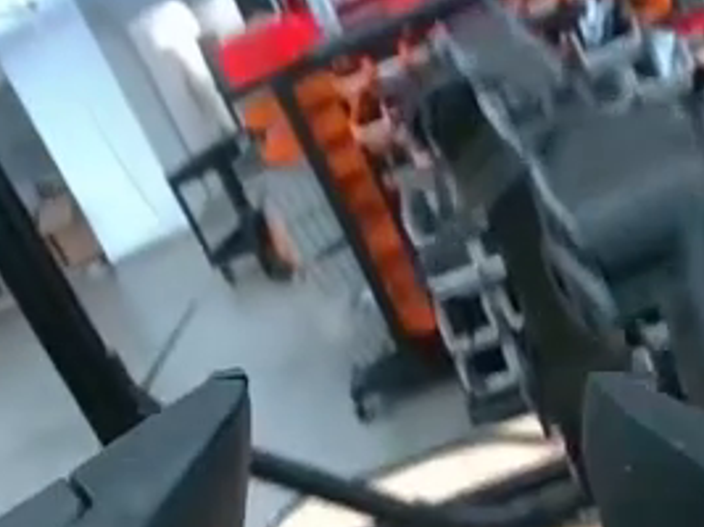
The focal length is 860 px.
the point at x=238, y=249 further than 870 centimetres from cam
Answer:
no
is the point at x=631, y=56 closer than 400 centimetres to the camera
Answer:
yes
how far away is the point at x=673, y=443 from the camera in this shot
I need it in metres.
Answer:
I'd estimate 0.084 metres.
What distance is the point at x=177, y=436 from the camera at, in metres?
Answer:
0.085 metres from the camera.
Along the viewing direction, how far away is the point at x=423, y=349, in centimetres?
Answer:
It's roughly 281.5 centimetres from the lens.
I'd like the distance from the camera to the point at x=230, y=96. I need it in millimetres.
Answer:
It's roughly 2742 millimetres from the lens.
